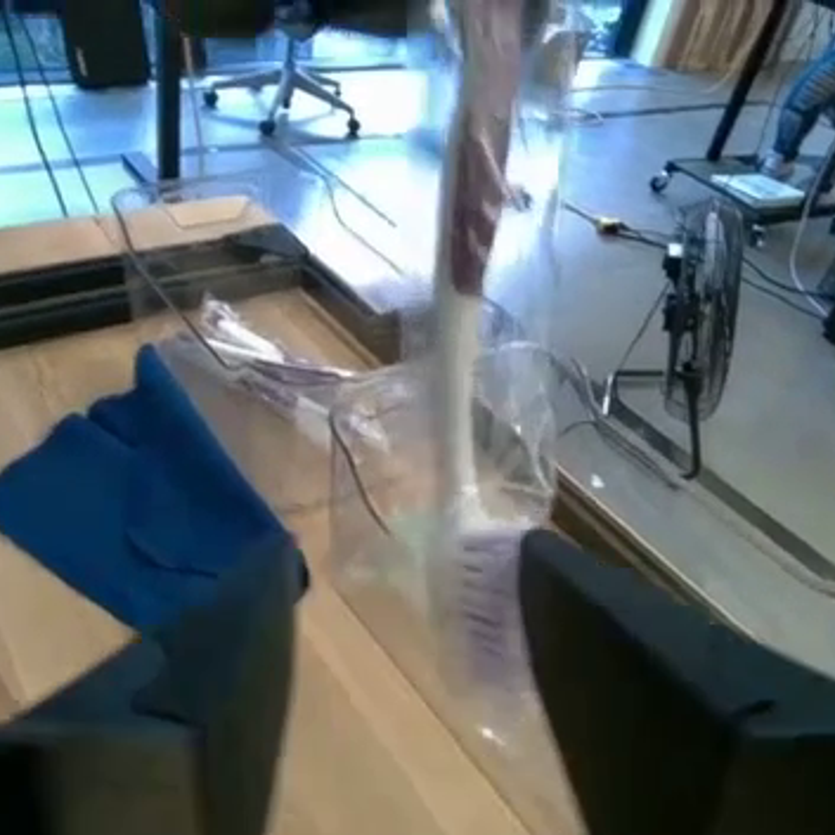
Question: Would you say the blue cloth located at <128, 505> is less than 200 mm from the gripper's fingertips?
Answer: No.

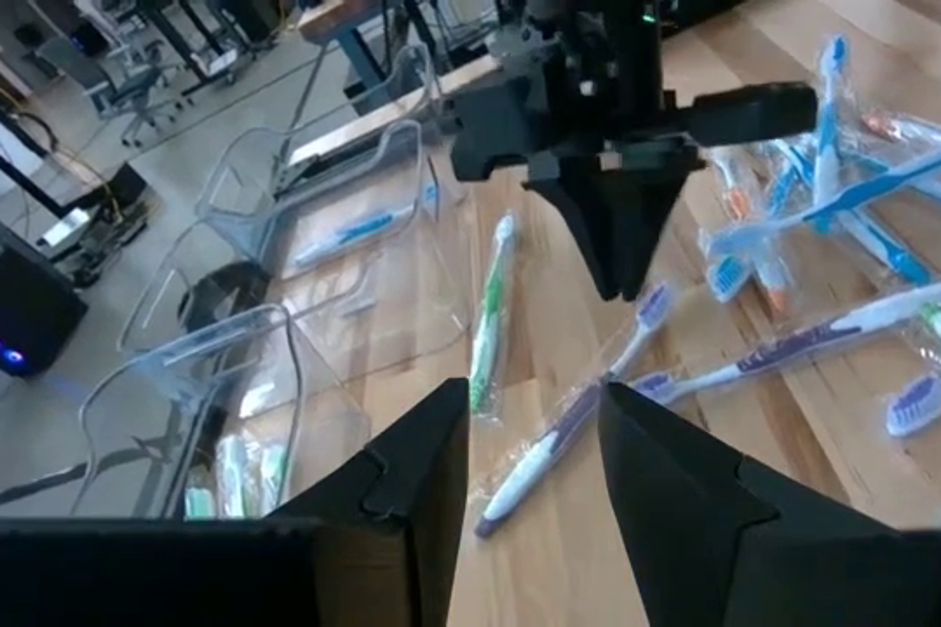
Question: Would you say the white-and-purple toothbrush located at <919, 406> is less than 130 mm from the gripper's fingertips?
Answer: No.

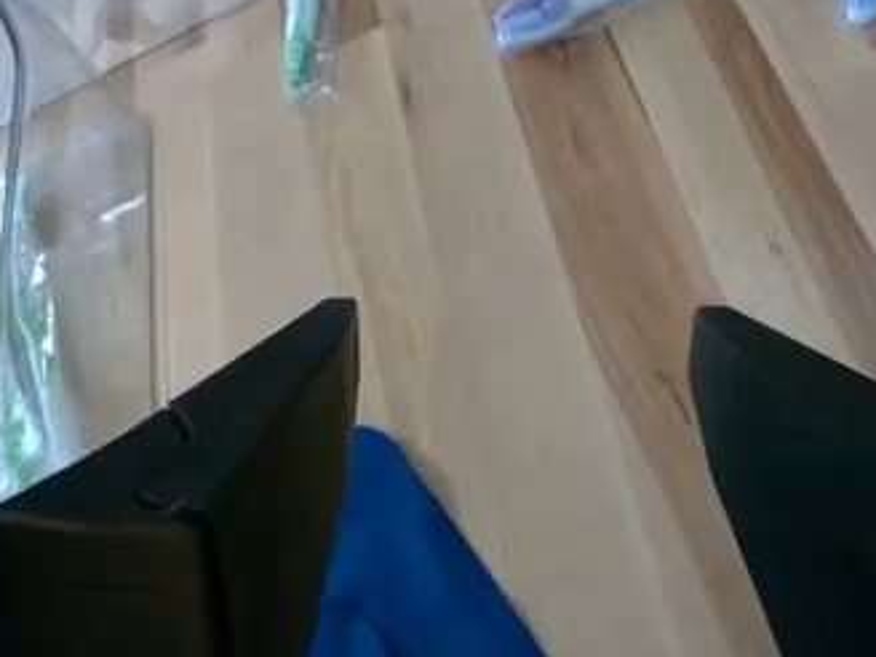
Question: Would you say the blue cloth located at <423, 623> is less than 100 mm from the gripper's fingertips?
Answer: No.

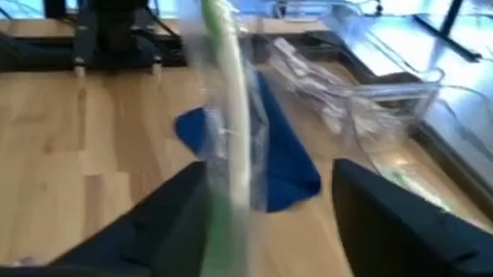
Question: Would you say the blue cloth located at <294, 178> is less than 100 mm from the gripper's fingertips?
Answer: No.

